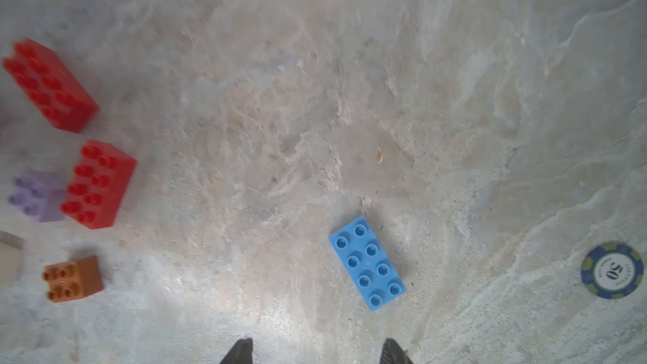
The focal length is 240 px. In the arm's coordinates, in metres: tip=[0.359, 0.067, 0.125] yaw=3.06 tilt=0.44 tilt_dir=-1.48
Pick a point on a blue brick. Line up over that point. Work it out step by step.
Blue brick: at (354, 241)
Going straight down, the gripper lands at: (326, 270)
Gap right in the picture ≈ 0.022 m
Gap up in the picture ≈ 0.026 m
Picture right, in the arm's axes = (cos(yaw), sin(yaw)) = (cos(3.06), sin(3.06)) = (-0.997, 0.082)
Picture up, in the arm's axes = (-sin(yaw), cos(yaw)) = (-0.082, -0.997)
Move = gap right × picture right + gap up × picture up = 0.022 × (-0.997, 0.082) + 0.026 × (-0.082, -0.997) = (-0.024, -0.024) m
Goal = tip + move = (0.359, 0.067) + (-0.024, -0.024) = (0.335, 0.043) m
Length of the move = √((-0.024)² + (-0.024)²) = 0.034 m
Lined up before the move (within 0.02 m)? 0.034 ≥ 0.02, so no
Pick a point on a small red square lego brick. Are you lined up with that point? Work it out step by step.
Small red square lego brick: at (36, 68)
Going straight down, the gripper lands at: (326, 270)
Gap right in the picture ≈ -0.235 m
Gap up in the picture ≈ 0.155 m
Picture right, in the arm's axes = (cos(yaw), sin(yaw)) = (cos(3.06), sin(3.06)) = (-0.997, 0.082)
Picture up, in the arm's axes = (-sin(yaw), cos(yaw)) = (-0.082, -0.997)
Move = gap right × picture right + gap up × picture up = -0.235 × (-0.997, 0.082) + 0.155 × (-0.082, -0.997) = (0.222, -0.174) m
Goal = tip + move = (0.359, 0.067) + (0.222, -0.174) = (0.581, -0.107) m
Length of the move = √(0.222² + (-0.174)²) = 0.282 m
Lined up (within 0.02 m)? 0.282 ≥ 0.02, so no
